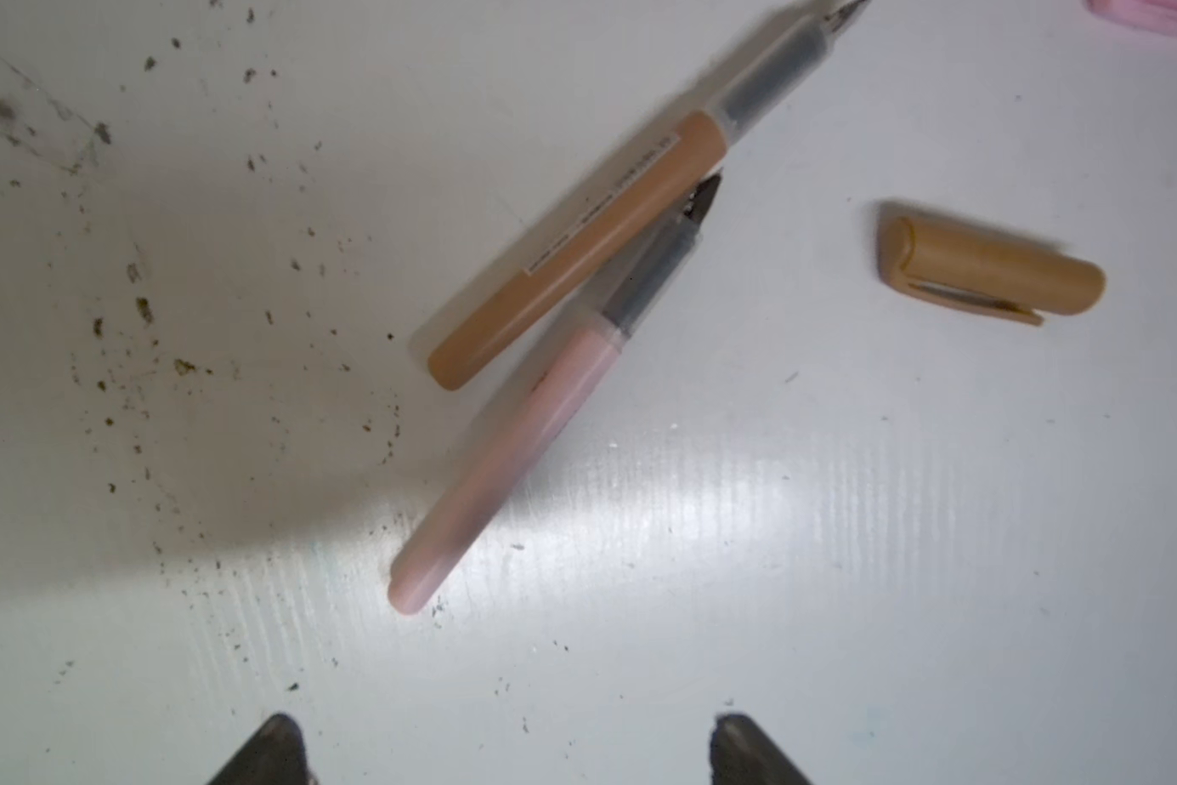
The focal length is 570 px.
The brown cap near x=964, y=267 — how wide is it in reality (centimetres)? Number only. 1.9
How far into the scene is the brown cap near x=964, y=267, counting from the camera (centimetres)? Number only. 13.7
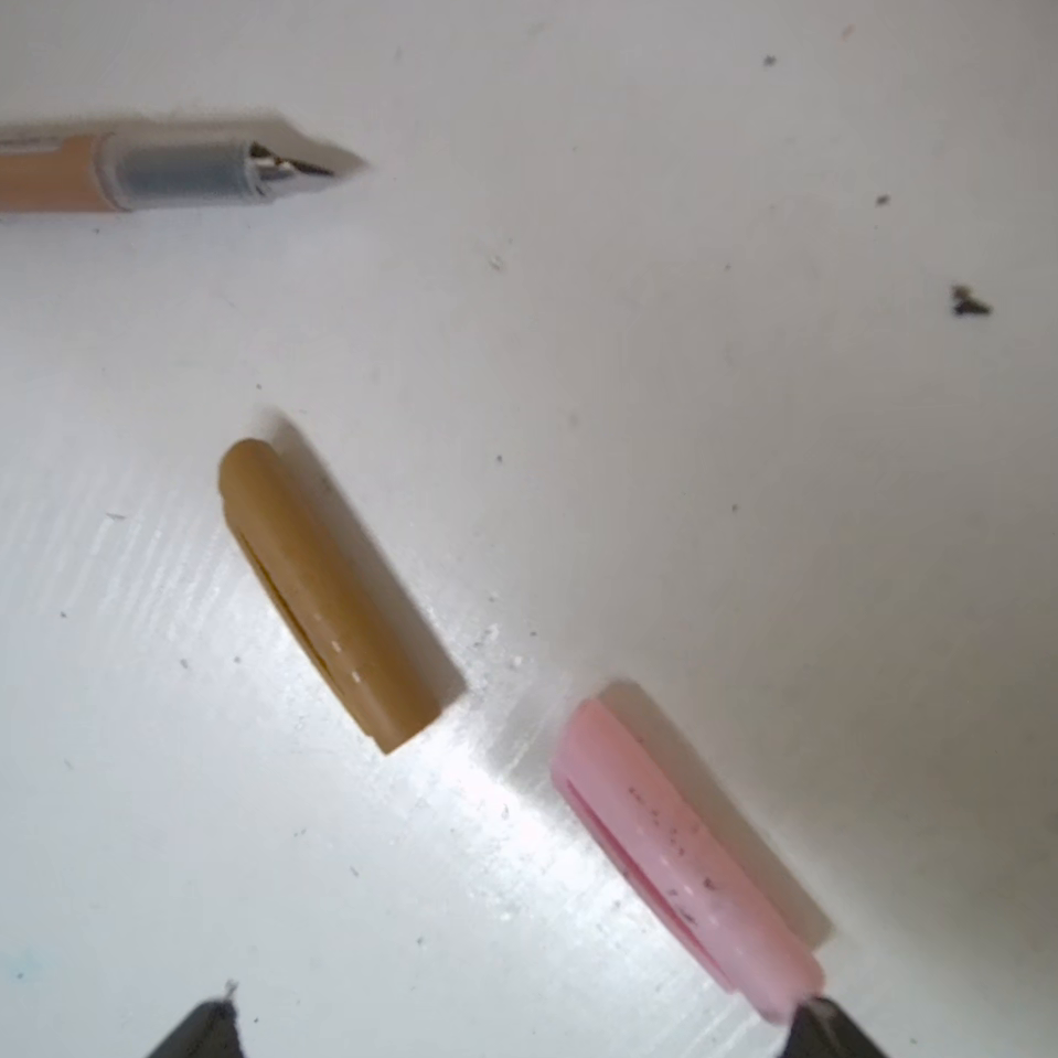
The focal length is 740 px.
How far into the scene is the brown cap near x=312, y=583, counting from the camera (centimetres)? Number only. 13.2
